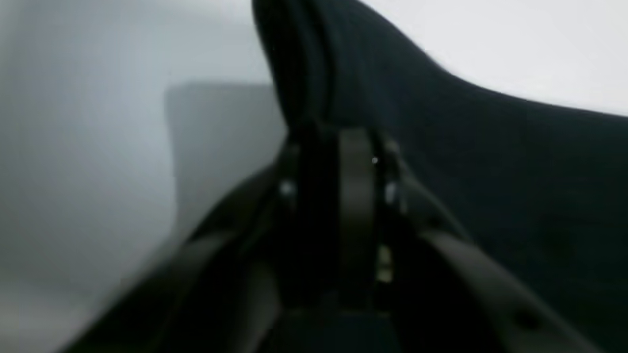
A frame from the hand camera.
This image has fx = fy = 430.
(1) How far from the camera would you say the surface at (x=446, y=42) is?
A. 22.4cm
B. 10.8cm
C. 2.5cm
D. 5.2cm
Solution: A
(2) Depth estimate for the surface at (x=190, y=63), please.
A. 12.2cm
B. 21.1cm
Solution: B
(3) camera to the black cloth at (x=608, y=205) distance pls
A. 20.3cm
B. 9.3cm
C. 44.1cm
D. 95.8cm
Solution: A
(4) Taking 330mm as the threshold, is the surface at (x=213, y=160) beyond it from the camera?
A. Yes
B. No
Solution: B
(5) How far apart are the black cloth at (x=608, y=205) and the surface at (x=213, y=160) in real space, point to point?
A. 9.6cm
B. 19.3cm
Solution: B
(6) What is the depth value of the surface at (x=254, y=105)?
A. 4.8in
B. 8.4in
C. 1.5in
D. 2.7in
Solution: B
